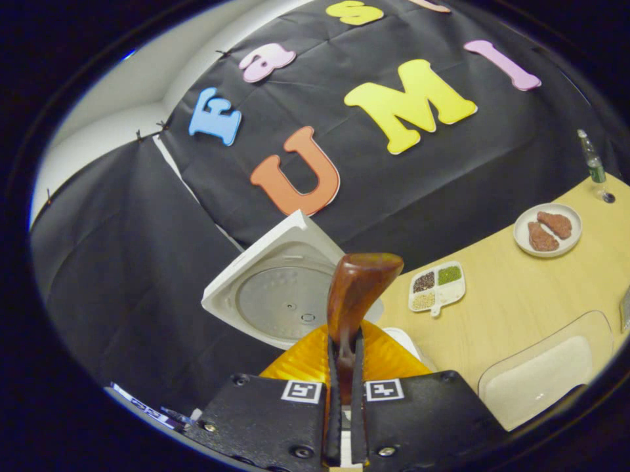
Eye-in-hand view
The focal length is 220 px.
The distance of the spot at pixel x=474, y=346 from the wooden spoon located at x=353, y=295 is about 40.8 centimeters.
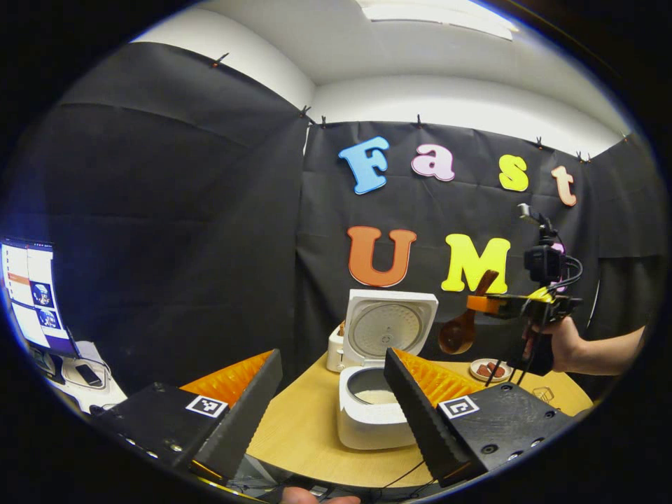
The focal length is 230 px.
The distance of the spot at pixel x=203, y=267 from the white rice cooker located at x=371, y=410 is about 69.2 centimeters.
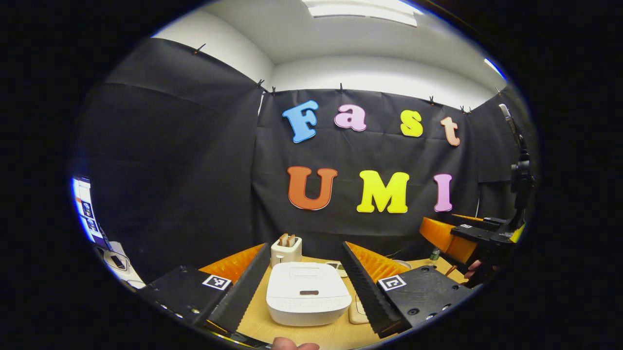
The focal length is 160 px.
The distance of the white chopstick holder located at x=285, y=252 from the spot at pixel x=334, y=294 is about 33.4 centimeters.
